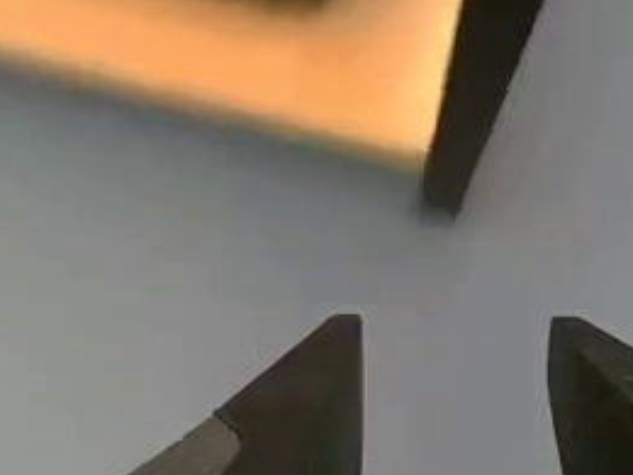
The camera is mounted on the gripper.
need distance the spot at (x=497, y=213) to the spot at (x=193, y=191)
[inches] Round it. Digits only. 3
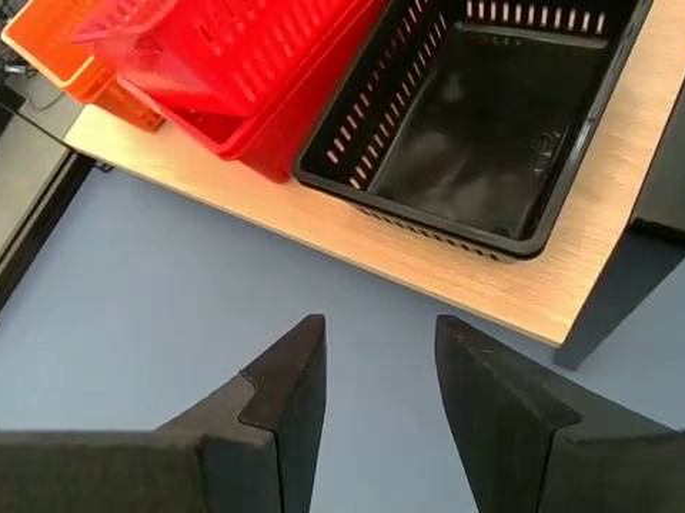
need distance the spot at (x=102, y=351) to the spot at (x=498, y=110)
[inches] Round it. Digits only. 12
